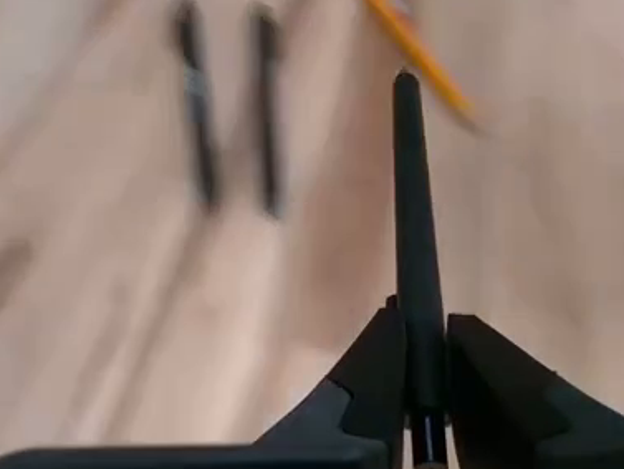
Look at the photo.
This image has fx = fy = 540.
Identify the one closer to the camera: the point at x=295, y=7 or the point at x=457, y=101. Answer: The point at x=457, y=101.
Could you estimate how far the point at x=422, y=388 is from the camera? No need to be exact. Answer: 91 millimetres.
What's the z-distance of the point at x=333, y=163 from the camera? No need to be exact. Answer: 256 millimetres.
What's the z-distance of the point at x=272, y=63 from the camera? No need to be exact. Answer: 293 millimetres.
From where this photo was taken, how far away is the point at x=552, y=113? No need to be exact. Answer: 268 millimetres.
